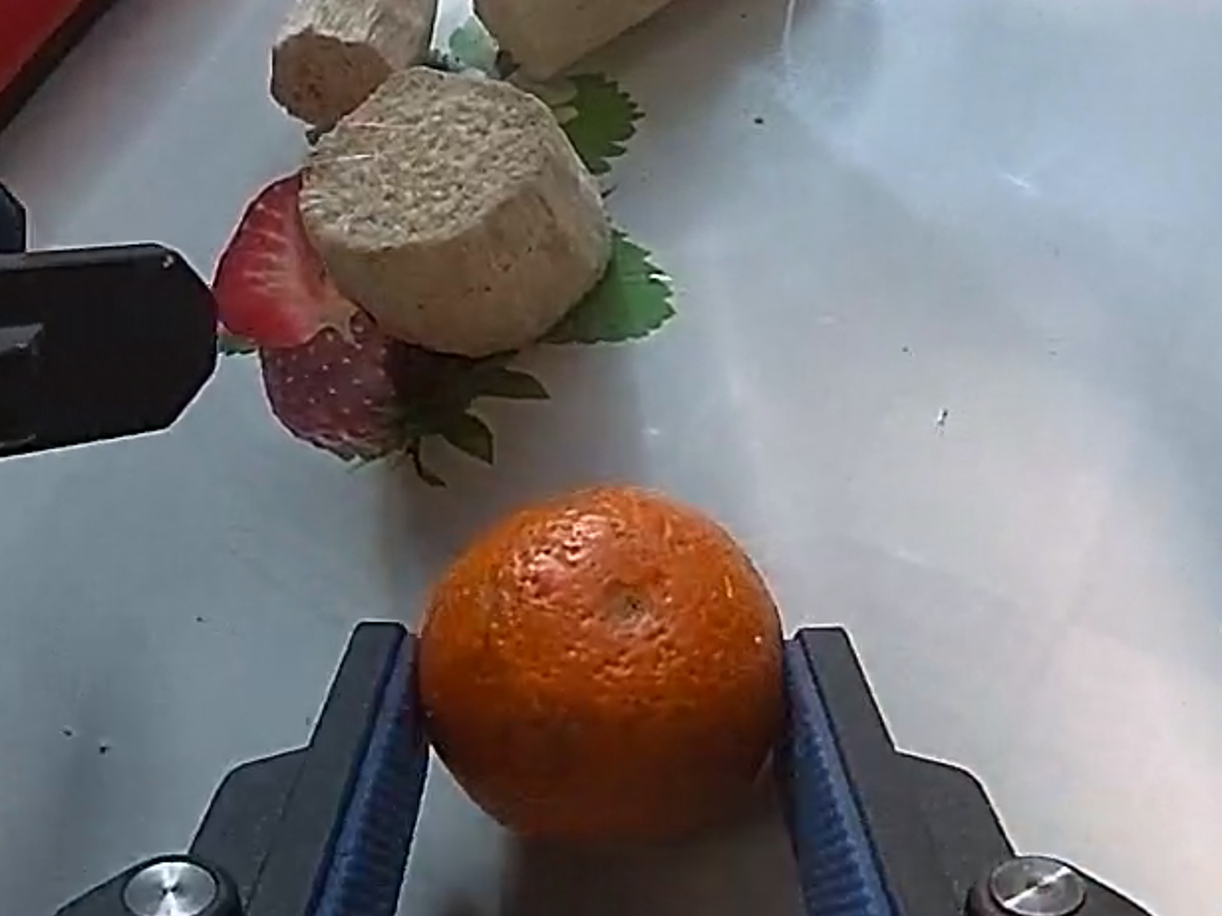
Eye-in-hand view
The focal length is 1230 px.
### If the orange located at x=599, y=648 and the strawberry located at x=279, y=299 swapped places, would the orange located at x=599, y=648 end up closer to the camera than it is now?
no

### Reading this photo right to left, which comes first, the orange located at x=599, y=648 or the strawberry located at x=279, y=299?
the orange

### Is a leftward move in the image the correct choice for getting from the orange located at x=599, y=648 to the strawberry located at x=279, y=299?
yes

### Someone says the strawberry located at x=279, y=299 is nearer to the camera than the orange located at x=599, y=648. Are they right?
no

